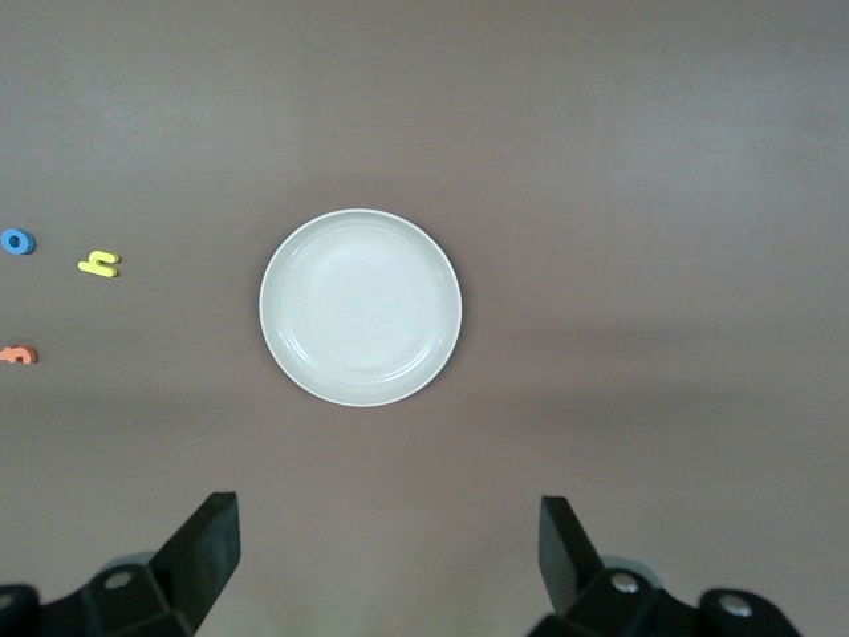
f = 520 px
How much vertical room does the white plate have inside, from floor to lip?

0.018 meters

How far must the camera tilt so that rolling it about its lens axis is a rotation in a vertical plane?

78 degrees

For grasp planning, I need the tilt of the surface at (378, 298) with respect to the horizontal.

1 degree

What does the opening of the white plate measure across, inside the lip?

0.187 meters

